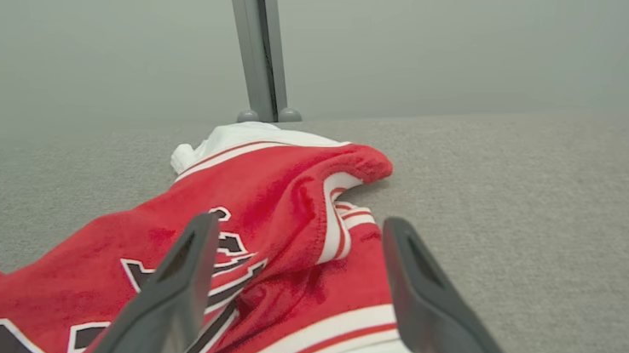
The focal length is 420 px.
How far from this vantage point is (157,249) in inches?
8.36

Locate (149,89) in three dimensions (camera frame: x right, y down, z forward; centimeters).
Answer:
(-27.2, -14.3, 69.0)

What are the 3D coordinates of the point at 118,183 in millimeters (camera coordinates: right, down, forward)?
(-152, 5, 319)

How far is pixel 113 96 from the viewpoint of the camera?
2.300 feet

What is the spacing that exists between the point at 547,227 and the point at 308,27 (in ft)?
1.536

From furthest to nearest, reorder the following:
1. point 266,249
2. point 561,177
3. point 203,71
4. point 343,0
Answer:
point 203,71, point 343,0, point 561,177, point 266,249

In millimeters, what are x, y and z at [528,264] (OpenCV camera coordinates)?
(118, 49, 230)

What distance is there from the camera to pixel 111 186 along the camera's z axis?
0.315 metres

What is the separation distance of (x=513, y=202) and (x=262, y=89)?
0.487 metres

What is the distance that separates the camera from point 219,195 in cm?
23.0

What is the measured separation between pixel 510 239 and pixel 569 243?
0.108ft

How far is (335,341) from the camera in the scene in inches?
7.14

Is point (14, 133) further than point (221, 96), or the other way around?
point (14, 133)

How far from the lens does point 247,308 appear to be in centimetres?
18.2

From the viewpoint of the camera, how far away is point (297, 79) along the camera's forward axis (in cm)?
66.7

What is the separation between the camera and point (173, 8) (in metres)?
0.616

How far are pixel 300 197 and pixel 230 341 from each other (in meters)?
0.075

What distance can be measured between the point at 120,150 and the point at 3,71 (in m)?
0.495

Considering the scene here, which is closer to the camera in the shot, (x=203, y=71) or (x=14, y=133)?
(x=203, y=71)

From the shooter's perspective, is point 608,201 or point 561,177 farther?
point 561,177

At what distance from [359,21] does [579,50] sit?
31.6cm

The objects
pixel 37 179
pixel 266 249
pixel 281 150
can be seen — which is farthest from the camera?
pixel 37 179

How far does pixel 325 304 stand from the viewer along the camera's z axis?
19.4 cm
